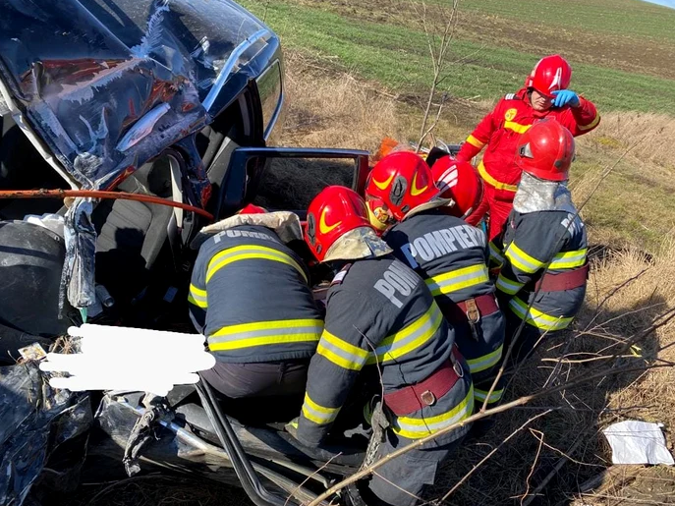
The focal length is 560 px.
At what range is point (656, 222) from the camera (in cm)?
768

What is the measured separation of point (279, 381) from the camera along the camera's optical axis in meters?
2.27

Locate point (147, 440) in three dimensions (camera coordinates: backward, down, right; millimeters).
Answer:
(-2084, 702, -709)

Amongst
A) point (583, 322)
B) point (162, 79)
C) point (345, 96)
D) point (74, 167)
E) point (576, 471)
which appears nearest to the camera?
point (74, 167)

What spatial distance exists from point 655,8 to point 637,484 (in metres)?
63.3

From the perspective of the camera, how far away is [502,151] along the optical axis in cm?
438

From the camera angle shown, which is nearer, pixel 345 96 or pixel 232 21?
pixel 232 21

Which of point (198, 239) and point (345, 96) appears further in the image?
point (345, 96)

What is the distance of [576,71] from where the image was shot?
24.2 m

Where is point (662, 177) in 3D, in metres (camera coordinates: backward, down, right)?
(-10.26, -1.39, 5.97)

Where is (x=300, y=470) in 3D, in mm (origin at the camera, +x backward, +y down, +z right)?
(-2260, 880, -151)

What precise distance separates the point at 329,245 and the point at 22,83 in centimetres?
126

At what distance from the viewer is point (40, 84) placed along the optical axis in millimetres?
2015

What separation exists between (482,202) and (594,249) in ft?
8.93

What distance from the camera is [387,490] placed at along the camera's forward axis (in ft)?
8.24

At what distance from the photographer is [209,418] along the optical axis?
1.99 m

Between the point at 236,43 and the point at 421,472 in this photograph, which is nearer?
the point at 421,472

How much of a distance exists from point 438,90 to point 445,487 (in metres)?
11.5

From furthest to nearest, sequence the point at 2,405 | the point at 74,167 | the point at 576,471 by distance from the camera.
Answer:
the point at 576,471 → the point at 74,167 → the point at 2,405

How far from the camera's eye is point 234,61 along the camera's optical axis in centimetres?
344

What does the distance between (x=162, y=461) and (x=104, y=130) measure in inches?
52.4

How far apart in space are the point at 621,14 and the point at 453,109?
140 feet

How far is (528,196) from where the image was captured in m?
3.15
